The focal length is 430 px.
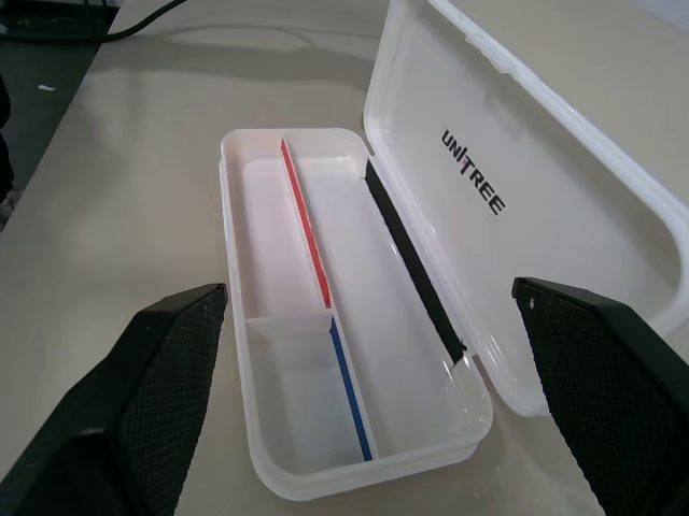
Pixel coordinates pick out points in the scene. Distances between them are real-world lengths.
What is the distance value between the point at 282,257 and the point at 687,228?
15.0 cm

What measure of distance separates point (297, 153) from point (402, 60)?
0.075 metres

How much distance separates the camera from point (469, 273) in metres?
0.164

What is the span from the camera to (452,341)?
0.531 feet

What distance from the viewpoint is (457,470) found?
142 mm

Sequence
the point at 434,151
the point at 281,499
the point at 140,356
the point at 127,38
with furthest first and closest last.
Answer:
the point at 127,38 > the point at 434,151 > the point at 281,499 > the point at 140,356

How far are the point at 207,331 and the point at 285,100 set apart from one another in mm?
257

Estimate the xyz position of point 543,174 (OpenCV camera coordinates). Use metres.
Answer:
(0.060, -0.024, 0.124)

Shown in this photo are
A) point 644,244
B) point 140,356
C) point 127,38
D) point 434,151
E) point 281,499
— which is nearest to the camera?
point 140,356

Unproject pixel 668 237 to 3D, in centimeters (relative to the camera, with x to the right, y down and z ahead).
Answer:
(6.4, -0.4, 8.2)

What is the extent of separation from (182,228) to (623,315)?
18.7 cm

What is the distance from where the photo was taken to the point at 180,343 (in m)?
0.073

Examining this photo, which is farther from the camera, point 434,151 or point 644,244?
point 434,151

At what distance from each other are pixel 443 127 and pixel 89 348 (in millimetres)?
164

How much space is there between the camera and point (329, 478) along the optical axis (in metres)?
0.118

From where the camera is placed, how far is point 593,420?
72mm

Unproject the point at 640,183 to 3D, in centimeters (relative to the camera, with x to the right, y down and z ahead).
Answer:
(6.5, -1.6, 9.0)

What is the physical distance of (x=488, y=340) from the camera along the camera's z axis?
0.496 feet

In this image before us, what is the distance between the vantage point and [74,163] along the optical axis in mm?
235

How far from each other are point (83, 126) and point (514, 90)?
0.248m

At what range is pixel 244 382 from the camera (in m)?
0.137

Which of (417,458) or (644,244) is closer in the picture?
(644,244)
